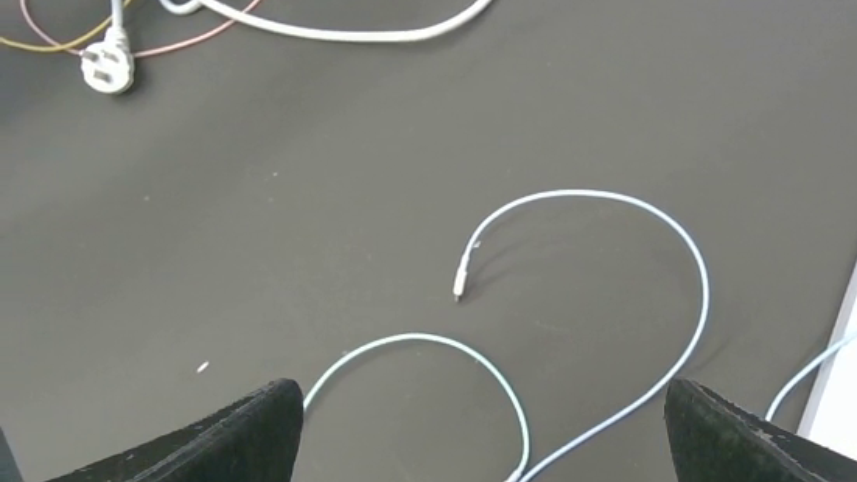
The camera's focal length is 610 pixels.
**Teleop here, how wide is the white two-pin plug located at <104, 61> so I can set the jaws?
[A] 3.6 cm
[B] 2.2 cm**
[A] 3.6 cm

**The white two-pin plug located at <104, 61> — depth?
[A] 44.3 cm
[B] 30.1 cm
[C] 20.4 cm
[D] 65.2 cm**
[A] 44.3 cm

